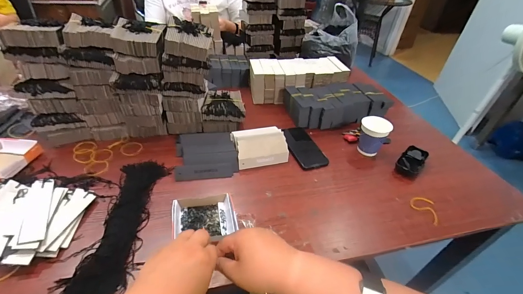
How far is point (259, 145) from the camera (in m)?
0.65
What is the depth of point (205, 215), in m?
0.48
